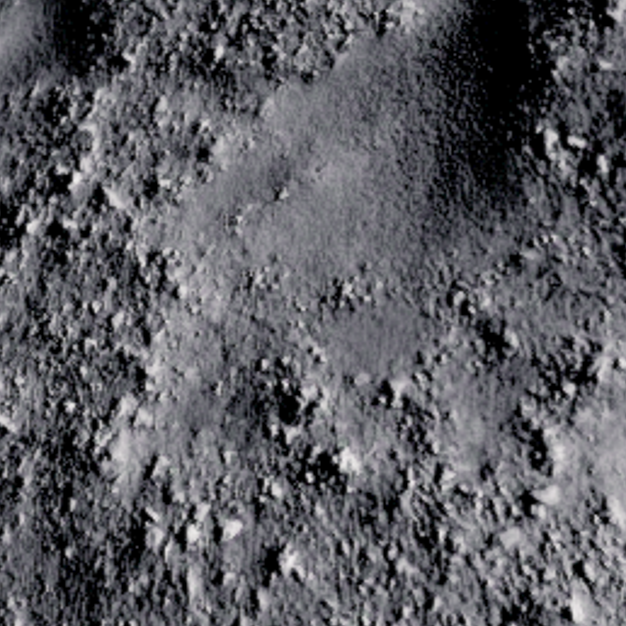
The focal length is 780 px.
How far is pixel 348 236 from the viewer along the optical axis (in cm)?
284

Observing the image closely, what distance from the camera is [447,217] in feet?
8.92

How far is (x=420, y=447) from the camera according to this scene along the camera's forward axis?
2.30 meters

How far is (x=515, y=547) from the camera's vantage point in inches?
80.5

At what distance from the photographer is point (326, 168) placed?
3064mm

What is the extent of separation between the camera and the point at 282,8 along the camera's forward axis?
3.72 meters

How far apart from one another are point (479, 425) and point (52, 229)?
2.21 m

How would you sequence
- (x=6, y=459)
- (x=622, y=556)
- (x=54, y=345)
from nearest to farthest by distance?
(x=622, y=556) → (x=6, y=459) → (x=54, y=345)

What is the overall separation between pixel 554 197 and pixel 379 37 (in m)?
1.18

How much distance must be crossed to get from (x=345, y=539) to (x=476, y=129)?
5.05 ft

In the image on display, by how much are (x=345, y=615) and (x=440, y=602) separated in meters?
0.27

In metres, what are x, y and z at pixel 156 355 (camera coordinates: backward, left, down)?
(-2.88, 0.59, 0.17)

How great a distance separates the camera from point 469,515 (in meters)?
2.13

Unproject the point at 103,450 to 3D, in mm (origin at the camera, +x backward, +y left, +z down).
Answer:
(-2736, 763, 504)

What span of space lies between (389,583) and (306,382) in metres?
0.73

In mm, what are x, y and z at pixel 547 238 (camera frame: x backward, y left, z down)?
(-2524, -731, -220)

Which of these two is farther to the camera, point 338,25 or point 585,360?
point 338,25

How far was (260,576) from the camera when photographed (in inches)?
88.9

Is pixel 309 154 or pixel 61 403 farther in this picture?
pixel 309 154

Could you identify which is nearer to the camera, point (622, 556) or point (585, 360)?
point (622, 556)

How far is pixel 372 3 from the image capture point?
11.4ft

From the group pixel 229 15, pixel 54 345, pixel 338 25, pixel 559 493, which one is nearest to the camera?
pixel 559 493

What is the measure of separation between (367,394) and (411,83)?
4.39ft
